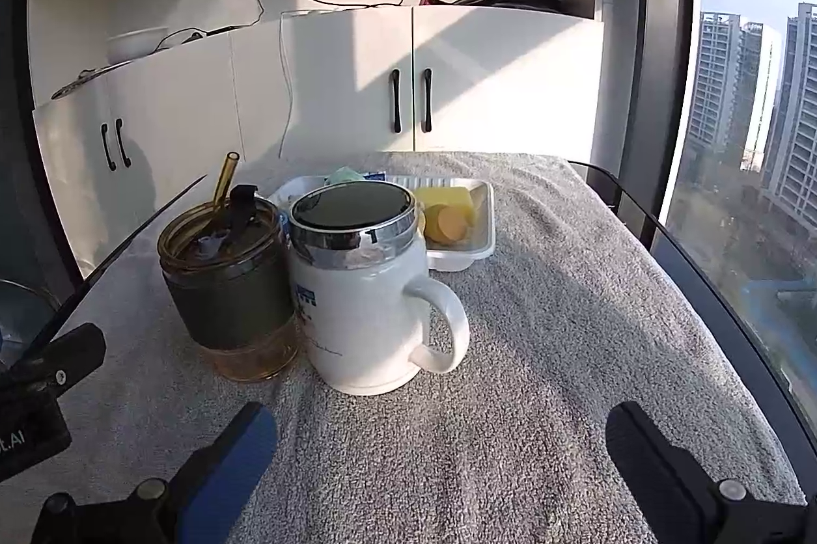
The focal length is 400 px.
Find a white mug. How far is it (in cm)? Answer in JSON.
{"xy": [366, 306], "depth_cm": 21.7}
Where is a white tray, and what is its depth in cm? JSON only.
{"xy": [484, 236], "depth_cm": 38.1}
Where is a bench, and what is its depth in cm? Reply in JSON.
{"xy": [570, 360], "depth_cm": 28.4}
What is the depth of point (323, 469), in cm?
21.1
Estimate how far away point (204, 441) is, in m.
0.22
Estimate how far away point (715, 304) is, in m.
0.35
